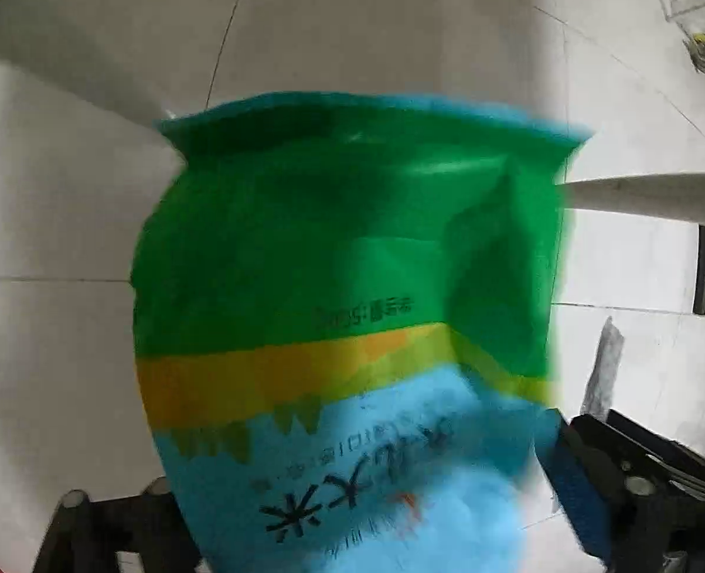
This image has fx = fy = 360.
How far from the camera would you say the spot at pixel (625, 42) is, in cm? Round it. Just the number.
55

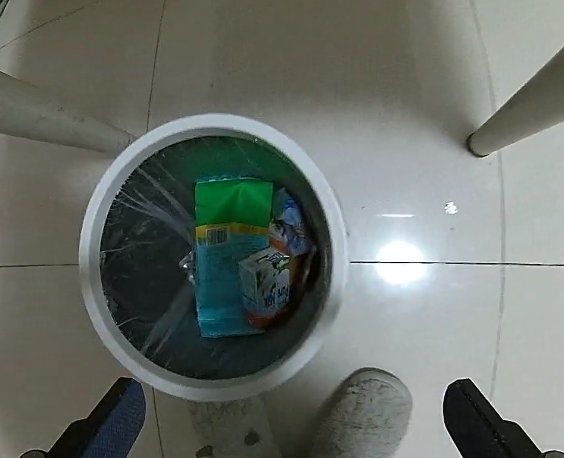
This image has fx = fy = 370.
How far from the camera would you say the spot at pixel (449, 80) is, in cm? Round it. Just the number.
49

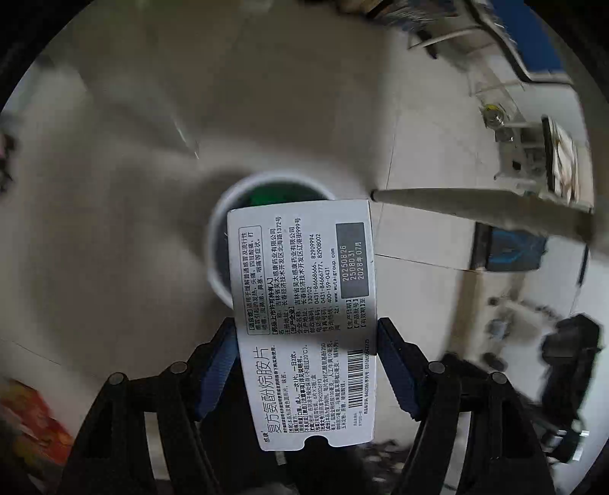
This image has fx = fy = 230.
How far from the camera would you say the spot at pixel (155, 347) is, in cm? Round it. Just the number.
61

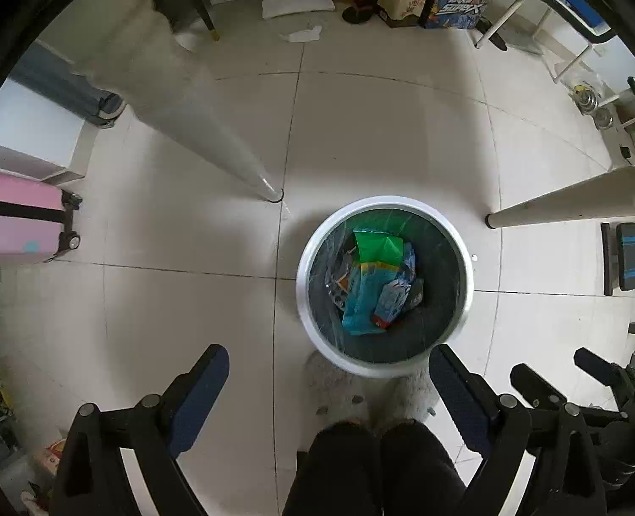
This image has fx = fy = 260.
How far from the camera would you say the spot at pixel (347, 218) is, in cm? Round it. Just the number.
37

